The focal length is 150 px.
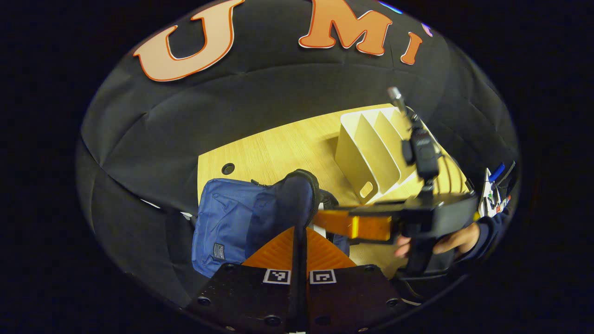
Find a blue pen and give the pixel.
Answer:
[498,170]

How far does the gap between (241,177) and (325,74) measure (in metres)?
0.531

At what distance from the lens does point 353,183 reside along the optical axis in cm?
44.2

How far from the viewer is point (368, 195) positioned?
37.6cm

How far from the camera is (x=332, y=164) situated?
525mm

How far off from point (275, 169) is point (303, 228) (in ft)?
1.341

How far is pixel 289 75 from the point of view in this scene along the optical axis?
396 mm

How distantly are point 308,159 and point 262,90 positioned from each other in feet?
1.073

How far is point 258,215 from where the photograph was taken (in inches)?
13.40

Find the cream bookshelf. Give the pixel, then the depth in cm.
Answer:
(371, 152), 41.8 cm

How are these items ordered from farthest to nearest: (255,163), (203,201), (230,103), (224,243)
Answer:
(255,163)
(230,103)
(203,201)
(224,243)

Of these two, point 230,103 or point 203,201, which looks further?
point 230,103

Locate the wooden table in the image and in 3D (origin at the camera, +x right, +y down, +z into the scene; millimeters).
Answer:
[278, 148], at (-67, -100, 586)

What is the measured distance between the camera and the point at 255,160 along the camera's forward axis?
56.1 cm

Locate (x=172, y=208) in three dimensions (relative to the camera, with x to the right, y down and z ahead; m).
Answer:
(-0.629, 0.223, 0.543)

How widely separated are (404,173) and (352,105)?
45.9 cm

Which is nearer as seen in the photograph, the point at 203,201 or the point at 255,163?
the point at 203,201

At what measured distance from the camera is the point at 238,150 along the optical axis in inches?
23.49

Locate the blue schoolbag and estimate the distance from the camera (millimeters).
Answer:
(232, 222), 323 millimeters

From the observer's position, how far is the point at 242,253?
0.273m

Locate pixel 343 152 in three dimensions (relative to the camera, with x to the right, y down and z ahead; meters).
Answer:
(0.153, -0.064, 0.449)
